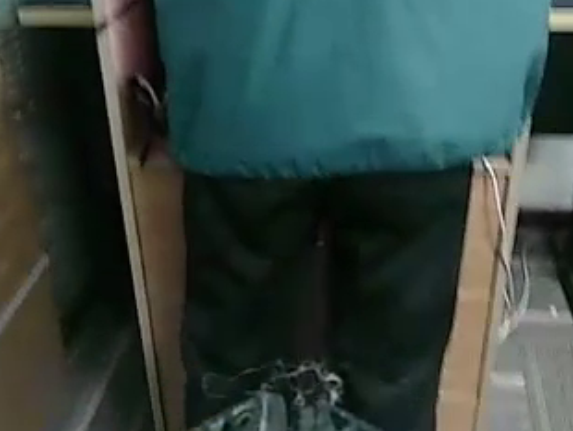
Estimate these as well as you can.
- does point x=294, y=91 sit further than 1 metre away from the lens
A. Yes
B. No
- B
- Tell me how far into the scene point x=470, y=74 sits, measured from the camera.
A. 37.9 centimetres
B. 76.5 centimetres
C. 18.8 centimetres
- B
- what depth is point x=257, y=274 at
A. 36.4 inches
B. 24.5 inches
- A
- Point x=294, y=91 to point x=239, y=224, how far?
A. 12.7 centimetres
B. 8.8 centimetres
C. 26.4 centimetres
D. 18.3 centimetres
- D
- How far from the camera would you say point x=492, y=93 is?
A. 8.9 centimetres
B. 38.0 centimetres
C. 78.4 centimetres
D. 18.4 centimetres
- C
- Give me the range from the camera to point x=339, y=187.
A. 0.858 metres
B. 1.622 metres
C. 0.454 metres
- A
